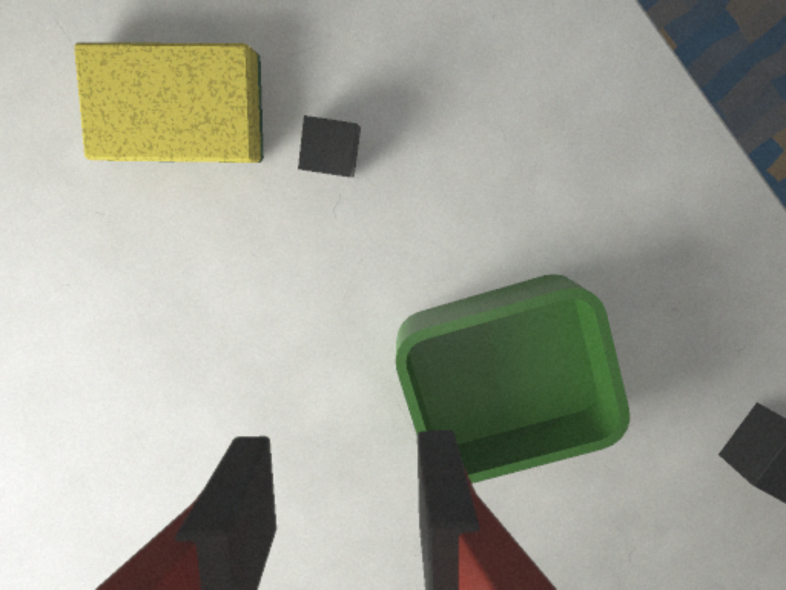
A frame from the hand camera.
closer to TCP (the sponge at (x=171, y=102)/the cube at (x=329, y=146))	cube
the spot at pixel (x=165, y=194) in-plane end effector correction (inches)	4.7 left; 2.0 up
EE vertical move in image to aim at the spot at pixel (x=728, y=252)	up
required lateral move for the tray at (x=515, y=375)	right
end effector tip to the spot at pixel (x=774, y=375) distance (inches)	13.2
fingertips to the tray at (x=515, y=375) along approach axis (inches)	8.9
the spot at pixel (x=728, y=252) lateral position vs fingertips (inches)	8.1 right
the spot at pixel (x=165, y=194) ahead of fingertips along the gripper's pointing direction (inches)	9.2
